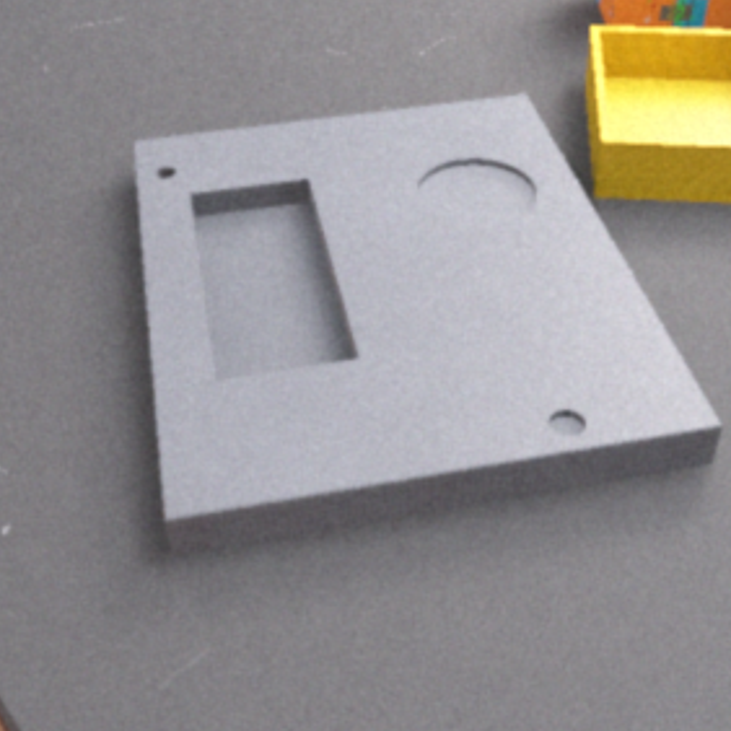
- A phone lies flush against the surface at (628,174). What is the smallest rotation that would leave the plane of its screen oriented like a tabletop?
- about 90 deg
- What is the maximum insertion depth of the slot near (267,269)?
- about 11 mm
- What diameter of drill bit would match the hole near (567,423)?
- about 12 mm
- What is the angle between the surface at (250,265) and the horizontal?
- about 0 deg
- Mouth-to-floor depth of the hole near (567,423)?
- about 3 mm
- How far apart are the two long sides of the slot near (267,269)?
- about 47 mm
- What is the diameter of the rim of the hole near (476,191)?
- about 47 mm
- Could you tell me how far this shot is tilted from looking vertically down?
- about 47 deg
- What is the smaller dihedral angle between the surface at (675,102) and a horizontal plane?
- about 0 deg
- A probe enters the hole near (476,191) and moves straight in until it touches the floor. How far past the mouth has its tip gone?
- about 3 mm
